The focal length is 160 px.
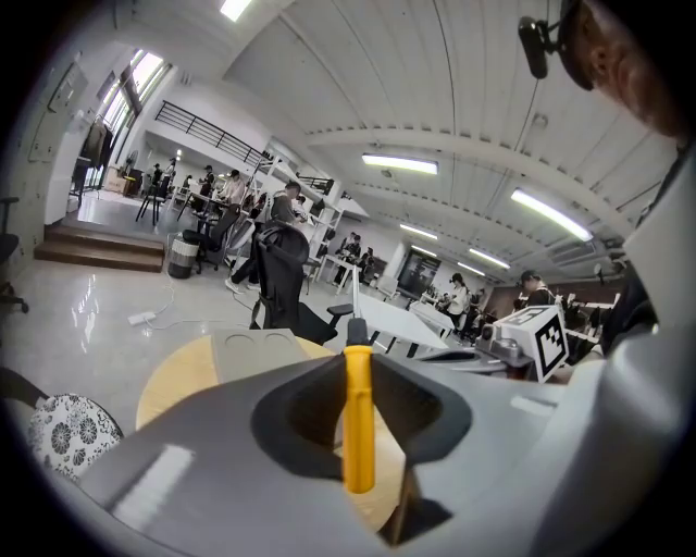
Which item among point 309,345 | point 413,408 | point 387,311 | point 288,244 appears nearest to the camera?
point 413,408

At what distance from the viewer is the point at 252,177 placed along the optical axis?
7.582 ft

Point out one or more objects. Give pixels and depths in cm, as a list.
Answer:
- yellow handle [359, 419]: 8.2 cm

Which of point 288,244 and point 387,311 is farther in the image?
point 387,311

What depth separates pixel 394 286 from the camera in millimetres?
4348

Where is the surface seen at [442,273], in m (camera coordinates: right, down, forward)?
(2.918, -0.084, 4.918)

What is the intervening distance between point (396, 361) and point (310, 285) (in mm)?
3731

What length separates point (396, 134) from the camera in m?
1.794

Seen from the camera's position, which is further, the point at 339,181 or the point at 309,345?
the point at 339,181

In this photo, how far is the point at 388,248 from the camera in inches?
194.78

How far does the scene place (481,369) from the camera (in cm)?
12.2

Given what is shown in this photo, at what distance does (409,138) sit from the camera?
172.8 cm

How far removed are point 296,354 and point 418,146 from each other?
2532mm

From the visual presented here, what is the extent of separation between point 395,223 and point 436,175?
2.582 meters

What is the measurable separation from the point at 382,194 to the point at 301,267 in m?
4.119

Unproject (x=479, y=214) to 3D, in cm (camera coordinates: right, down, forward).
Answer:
(268.6, -130.1, 283.4)

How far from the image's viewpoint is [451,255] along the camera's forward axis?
4.764 meters

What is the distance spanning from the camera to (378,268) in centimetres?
501.4
